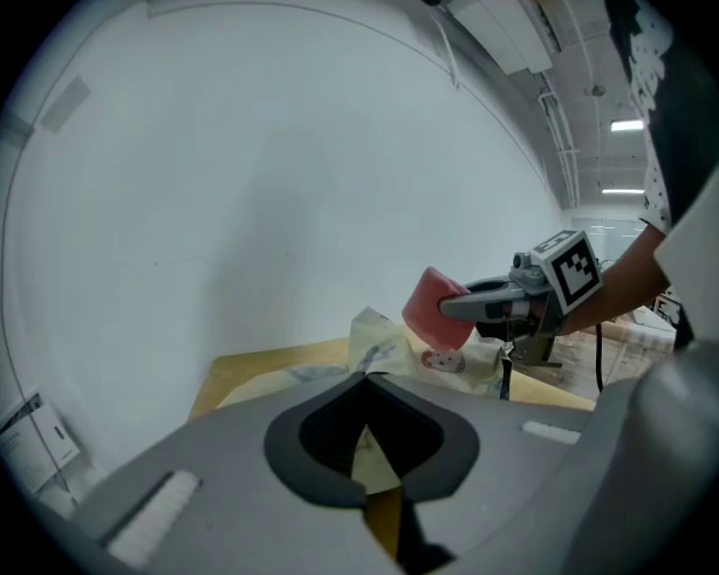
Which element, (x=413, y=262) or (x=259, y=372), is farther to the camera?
(x=413, y=262)

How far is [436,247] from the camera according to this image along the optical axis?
63.2cm

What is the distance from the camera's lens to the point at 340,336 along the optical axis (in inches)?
20.42

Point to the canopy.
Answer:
(382,335)

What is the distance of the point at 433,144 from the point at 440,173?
0.429 feet

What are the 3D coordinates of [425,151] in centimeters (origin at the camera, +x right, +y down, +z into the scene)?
(25.1, -52.4, 55.3)

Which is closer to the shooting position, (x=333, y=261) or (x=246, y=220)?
(x=246, y=220)

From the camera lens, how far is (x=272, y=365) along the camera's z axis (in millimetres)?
372

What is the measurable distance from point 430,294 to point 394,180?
18.33 inches

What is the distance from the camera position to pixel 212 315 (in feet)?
1.19

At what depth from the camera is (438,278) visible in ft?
0.68

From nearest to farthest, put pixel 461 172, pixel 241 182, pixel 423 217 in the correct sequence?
pixel 241 182 → pixel 423 217 → pixel 461 172

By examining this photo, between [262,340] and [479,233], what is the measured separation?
3.298ft

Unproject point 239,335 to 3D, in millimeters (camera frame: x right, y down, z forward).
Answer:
(-307, 123, 397)

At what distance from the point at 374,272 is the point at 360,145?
39.4 centimetres

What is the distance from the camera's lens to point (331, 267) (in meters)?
0.47

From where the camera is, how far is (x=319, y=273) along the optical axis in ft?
1.52

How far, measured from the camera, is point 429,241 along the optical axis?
2.003 feet
